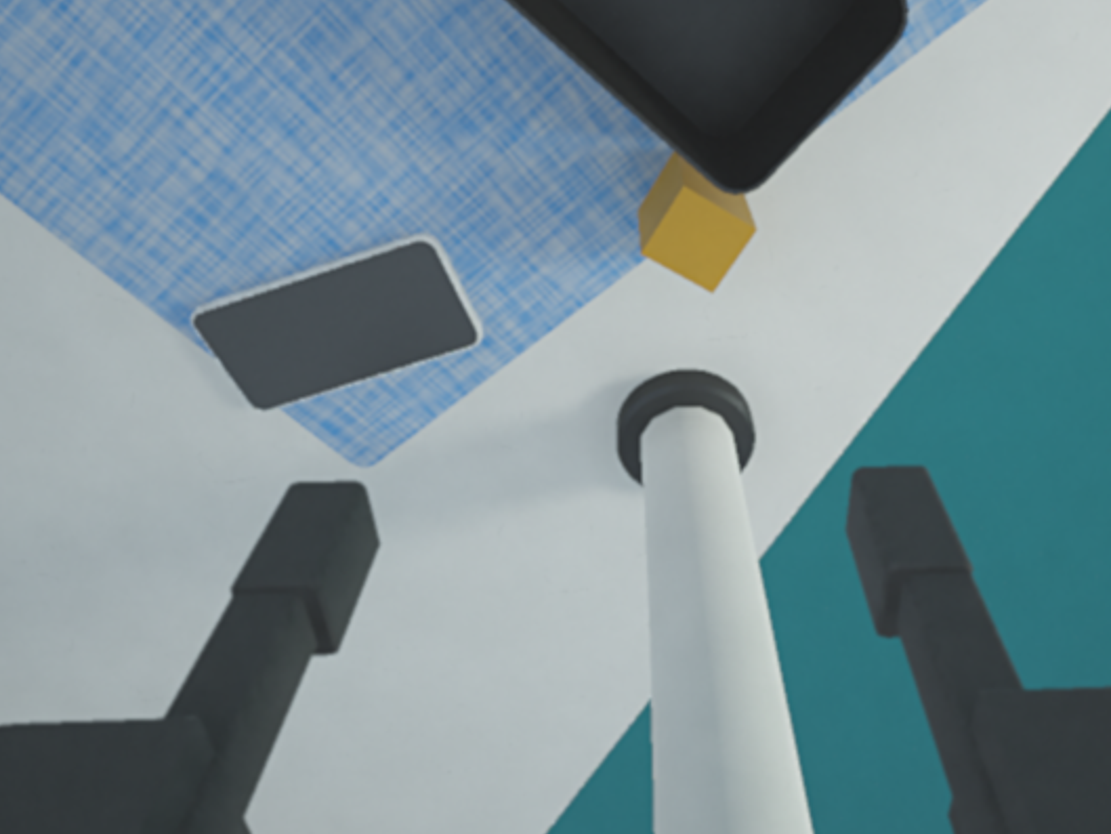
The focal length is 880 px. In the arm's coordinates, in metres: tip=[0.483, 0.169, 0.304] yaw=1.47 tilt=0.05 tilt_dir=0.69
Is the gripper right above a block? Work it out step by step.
Block: pixel (694, 225)
Where the gripper would land: (609, 19)
Offset right in the image ≈ 0.038 m
Offset up in the image ≈ -0.085 m
Image right, in the arm's axes = (cos(yaw), sin(yaw)) = (cos(1.47), sin(1.47)) = (0.101, 0.995)
Image up, in the arm's axes = (-sin(yaw), cos(yaw)) = (-0.995, 0.101)
Move = offset right × image right + offset up × image up = 0.038 × (0.101, 0.995) + (-0.085) × (-0.995, 0.101) = (0.088, 0.029) m
New position = tip + move = (0.483, 0.169) + (0.088, 0.029) = (0.571, 0.198) m
Distance to move = √(0.088² + 0.029²) = 0.093 m
Lined up (within 0.02 m)? 0.093 ≥ 0.02, so no
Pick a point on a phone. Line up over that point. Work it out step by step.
Phone: pixel (341, 322)
Where the gripper would land: (609, 19)
Offset right in the image ≈ -0.162 m
Offset up in the image ≈ -0.158 m
Image right, in the arm's axes = (cos(yaw), sin(yaw)) = (cos(1.47), sin(1.47)) = (0.101, 0.995)
Image up, in the arm's axes = (-sin(yaw), cos(yaw)) = (-0.995, 0.101)
Move = offset right × image right + offset up × image up = -0.162 × (0.101, 0.995) + (-0.158) × (-0.995, 0.101) = (0.141, -0.177) m
New position = tip + move = (0.483, 0.169) + (0.141, -0.177) = (0.624, -0.008) m
Distance to move = √(0.141² + (-0.177)²) = 0.226 m
Lined up already (within 0.02 m)? 0.226 ≥ 0.02, so no
